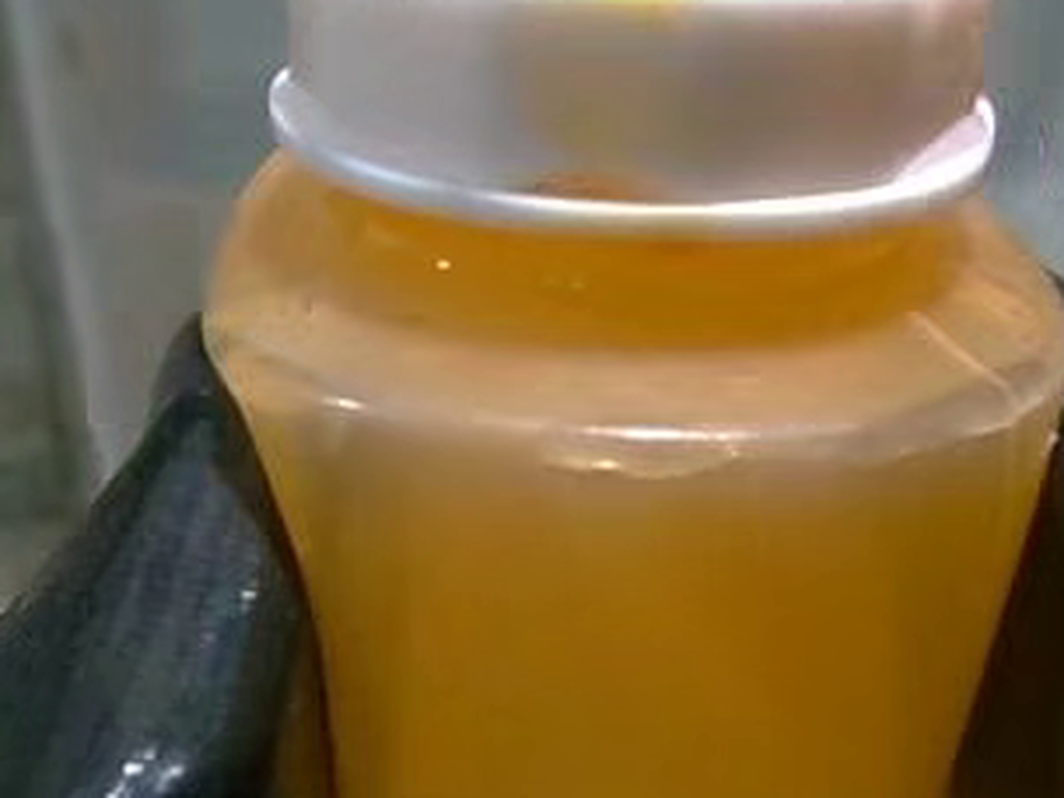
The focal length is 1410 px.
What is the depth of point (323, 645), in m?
0.07
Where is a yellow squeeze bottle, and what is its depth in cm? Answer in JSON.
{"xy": [642, 351], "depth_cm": 6.2}
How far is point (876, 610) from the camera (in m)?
0.06
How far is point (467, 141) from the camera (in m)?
0.06
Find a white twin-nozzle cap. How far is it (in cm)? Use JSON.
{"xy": [572, 43], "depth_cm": 5.8}
